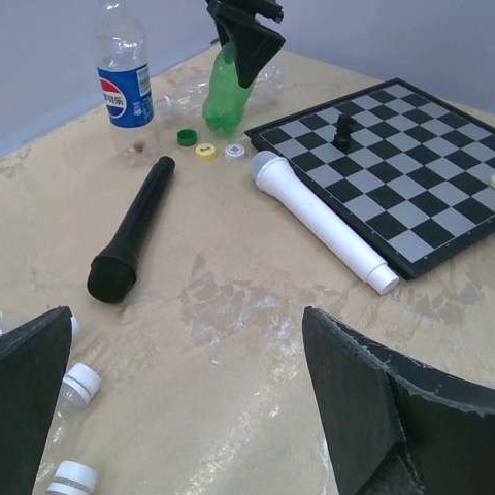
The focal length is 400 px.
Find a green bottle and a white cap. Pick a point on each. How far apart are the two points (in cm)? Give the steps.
Green bottle: pixel (227, 98), depth ~ 56.0 cm
White cap: pixel (80, 378), depth ~ 33.6 cm
Difference across the image ~ 34.7 cm
Depth difference = 56.0 - 33.6 = 22.4 cm
Total distance = sqrt(difference across the image**2 + depth difference**2) = sqrt(34.7**2 + 22.4**2) = 41.3 cm
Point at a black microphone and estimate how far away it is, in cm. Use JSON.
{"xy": [112, 277], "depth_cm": 39.9}
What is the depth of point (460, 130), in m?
0.582
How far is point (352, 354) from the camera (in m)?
0.099
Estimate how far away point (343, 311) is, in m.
0.410
